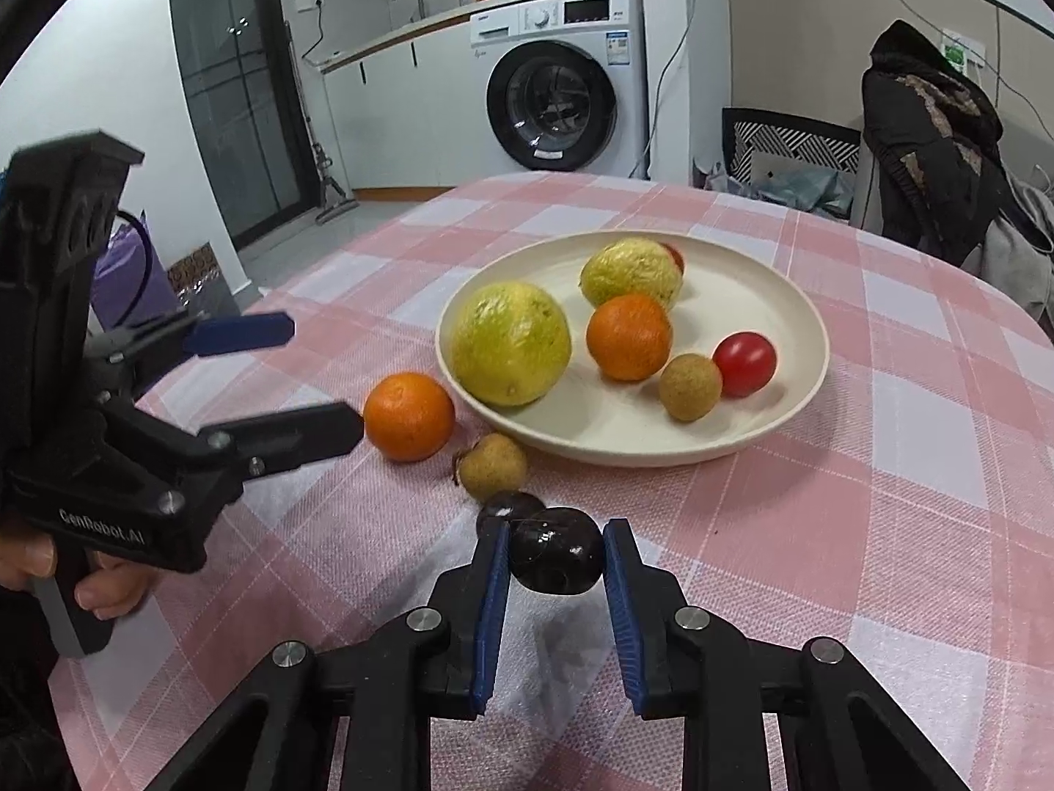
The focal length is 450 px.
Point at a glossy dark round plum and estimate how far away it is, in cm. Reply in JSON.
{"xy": [556, 560], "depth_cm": 11.2}
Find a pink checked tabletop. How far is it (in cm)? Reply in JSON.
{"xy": [864, 541], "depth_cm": 14.0}
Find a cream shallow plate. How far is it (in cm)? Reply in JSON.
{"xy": [753, 412], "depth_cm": 18.7}
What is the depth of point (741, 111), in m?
1.304
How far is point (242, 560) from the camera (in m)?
0.158
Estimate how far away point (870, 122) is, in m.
0.629
